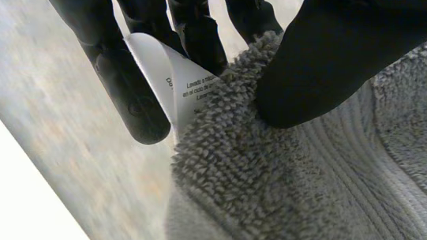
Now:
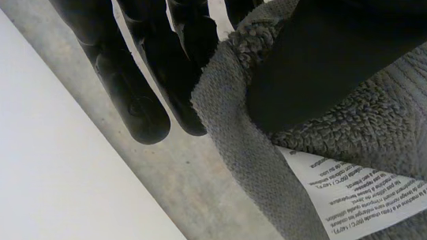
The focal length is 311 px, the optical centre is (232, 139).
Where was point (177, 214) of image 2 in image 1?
[102, 237]
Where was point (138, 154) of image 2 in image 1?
[61, 166]
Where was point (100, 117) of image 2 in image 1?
[18, 120]
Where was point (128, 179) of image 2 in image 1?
[44, 195]
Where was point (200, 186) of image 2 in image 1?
[130, 206]
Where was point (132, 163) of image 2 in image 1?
[53, 176]
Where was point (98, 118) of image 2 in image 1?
[15, 121]
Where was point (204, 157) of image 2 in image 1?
[137, 174]
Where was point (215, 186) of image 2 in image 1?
[147, 207]
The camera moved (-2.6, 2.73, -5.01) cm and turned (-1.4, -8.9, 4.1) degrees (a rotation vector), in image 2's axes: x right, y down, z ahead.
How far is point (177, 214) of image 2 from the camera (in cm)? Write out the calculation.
Same point in image 1: (102, 237)
Lens distortion: small
With the camera's turn undone = (102, 237) rotated by (1.4, 8.9, -4.1) degrees = (163, 231)
Parallax in y = 231 − 214 = 17 px
Pixels from centre = 231 − 139 = 92 px
Depth = (focal length × move down − pixels from centre × move ahead) ÷ parallax = (311 × 2.73 − 92 × (-5.01)) ÷ 17 = (849.03 − (-460.92)) ÷ 17 = 1309.95 ÷ 17 = 77.1 cm
